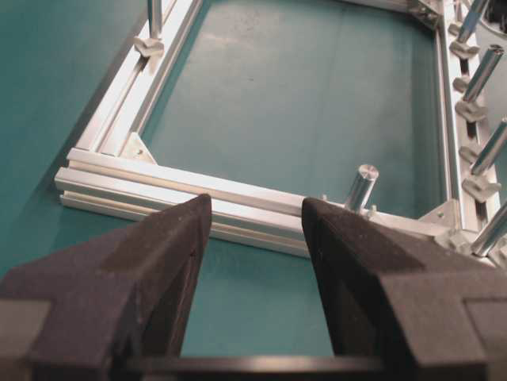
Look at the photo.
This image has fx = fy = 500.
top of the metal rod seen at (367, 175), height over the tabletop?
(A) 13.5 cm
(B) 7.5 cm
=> (B) 7.5 cm
